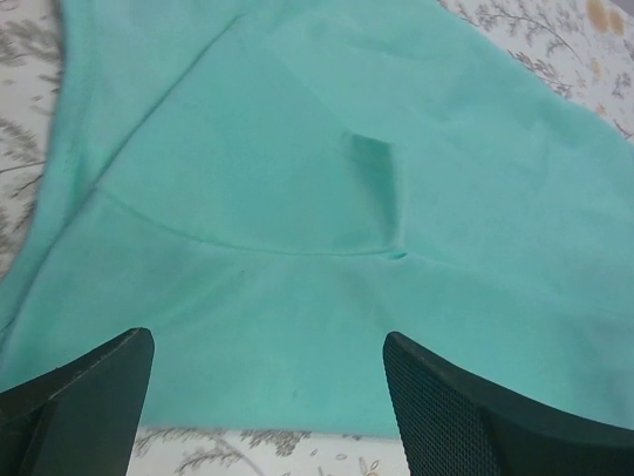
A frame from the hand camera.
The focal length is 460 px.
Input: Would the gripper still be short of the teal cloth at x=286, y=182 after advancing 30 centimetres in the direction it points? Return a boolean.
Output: false
